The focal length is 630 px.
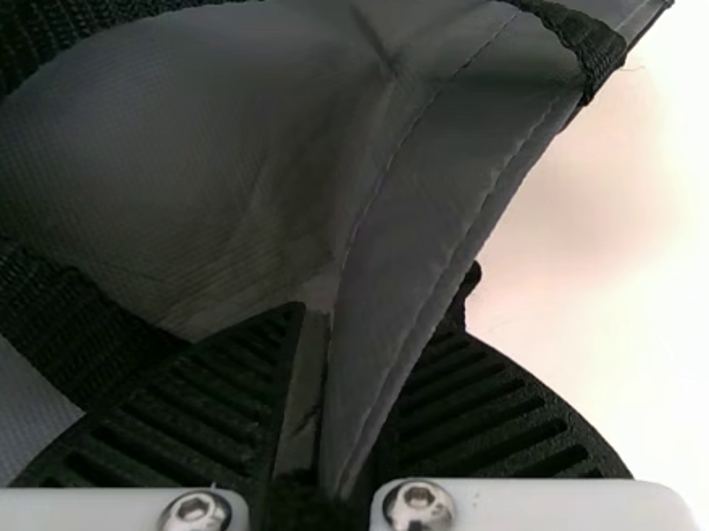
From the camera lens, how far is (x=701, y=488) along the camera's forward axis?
385 millimetres

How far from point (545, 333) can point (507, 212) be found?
0.075m

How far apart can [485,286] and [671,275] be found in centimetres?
14.6

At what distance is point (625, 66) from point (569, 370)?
0.221m

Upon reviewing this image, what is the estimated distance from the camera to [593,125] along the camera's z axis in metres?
0.412

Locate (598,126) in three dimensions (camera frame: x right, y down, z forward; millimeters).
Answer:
(164, -93, 414)

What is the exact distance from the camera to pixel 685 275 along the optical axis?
0.415 meters

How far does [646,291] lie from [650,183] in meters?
0.077

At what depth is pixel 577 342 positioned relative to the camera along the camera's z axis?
37.5cm

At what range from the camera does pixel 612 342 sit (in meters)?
0.385

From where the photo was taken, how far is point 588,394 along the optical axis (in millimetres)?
372

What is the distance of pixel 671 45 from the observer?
0.454 metres

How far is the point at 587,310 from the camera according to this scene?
0.383m

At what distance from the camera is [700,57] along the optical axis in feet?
1.520

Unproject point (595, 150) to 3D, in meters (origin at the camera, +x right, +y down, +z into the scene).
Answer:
(0.159, -0.076, 0.408)

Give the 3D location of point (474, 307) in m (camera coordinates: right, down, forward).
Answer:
(0.068, 0.024, 0.356)
